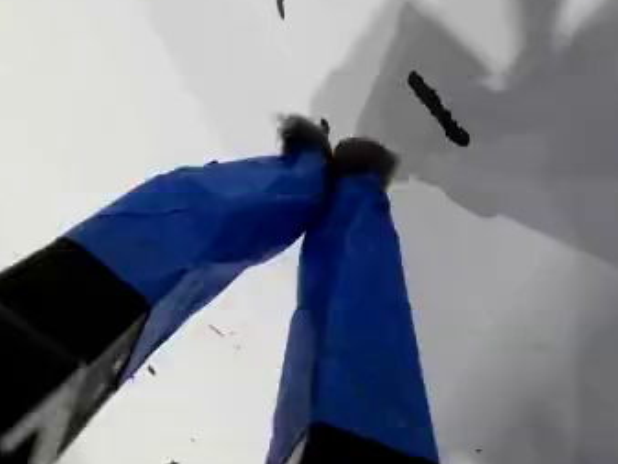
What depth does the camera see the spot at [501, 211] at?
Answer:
Roughly 15.9 centimeters from the viewpoint.
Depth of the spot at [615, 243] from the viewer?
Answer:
Around 14.7 centimeters.
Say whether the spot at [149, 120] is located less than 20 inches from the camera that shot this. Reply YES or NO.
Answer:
YES.
